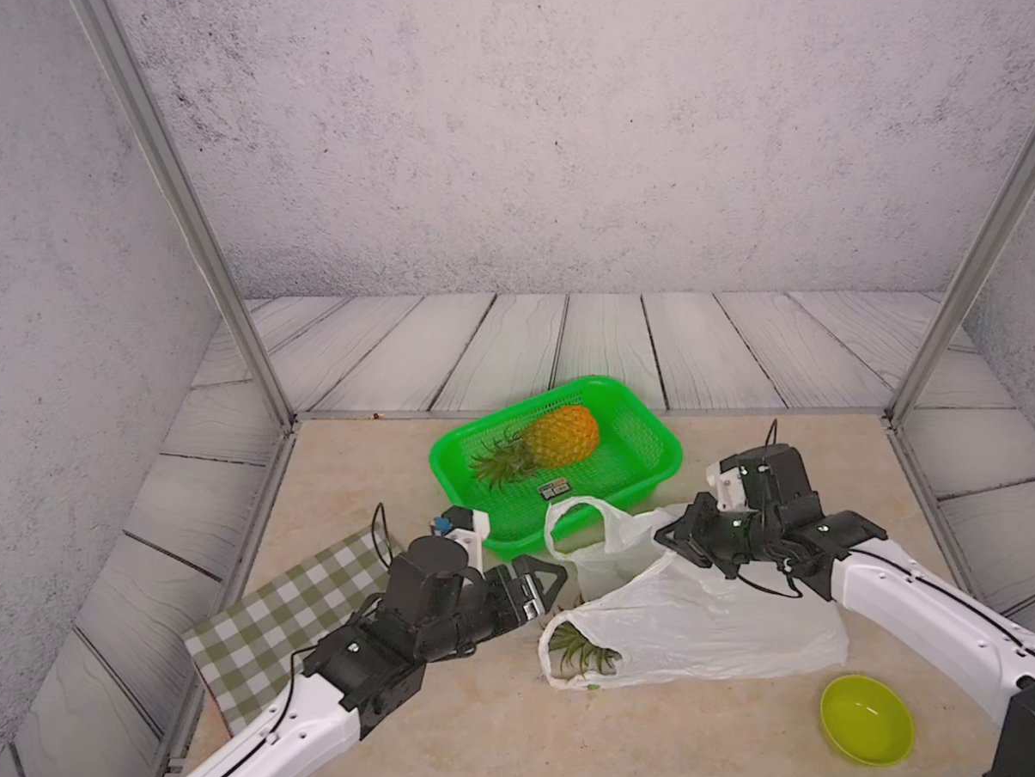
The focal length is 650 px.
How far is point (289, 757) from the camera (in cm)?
48.3
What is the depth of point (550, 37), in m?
0.802
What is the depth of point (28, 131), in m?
0.671
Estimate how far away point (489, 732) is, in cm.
86.1
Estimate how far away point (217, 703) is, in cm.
87.5
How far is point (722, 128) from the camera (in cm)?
88.2
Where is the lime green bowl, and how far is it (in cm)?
(866, 721), 85.4 cm
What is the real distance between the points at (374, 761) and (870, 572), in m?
0.648
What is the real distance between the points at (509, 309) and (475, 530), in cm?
51.6
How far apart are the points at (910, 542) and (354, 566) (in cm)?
89.1
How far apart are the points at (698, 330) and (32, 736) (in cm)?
105.5
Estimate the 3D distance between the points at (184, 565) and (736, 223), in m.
0.968
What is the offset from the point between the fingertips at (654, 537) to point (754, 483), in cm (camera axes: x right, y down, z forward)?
8.1, -7.6, -16.4
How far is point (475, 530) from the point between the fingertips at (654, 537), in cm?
25.3
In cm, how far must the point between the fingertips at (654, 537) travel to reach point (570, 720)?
27.1
